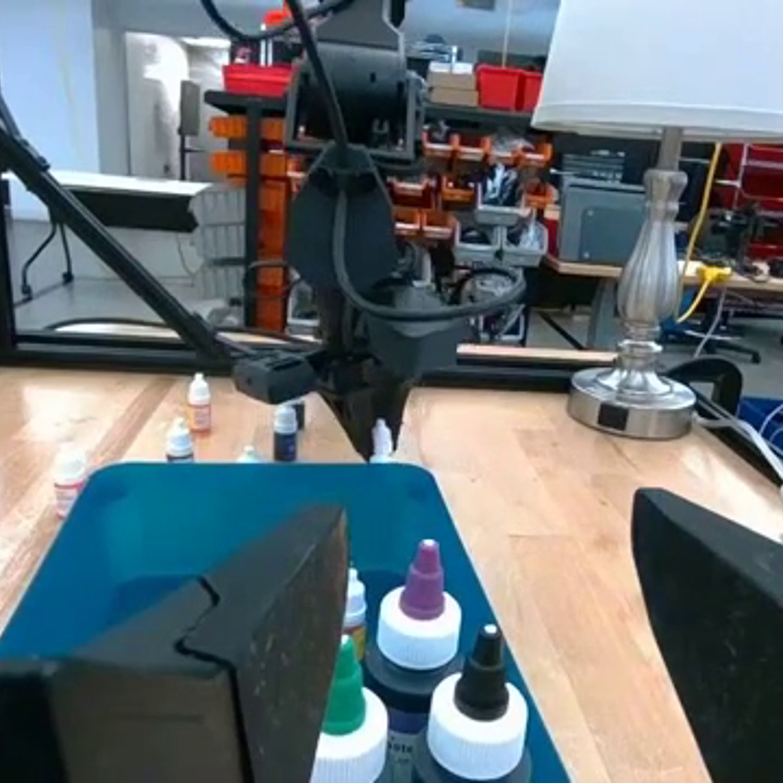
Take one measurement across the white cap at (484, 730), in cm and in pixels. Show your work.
Actual size ≈ 2.7 cm
Opposite edges: (428, 722), (525, 737)
Size in the image = sqrt((525 - 428)^2 + (737 - 722)^2) = 98 px
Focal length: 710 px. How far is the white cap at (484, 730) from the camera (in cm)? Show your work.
Depth = focal length * actual size / size in the image = 710 * 2.7 / 98 = 19.6 cm
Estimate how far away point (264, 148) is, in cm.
254.7
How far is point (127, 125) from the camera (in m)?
4.44
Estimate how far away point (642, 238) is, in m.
0.69
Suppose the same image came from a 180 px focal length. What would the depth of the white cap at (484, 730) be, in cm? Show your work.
Depth = focal length * actual size / size in the image = 180 * 2.7 / 98 = 5.0 cm
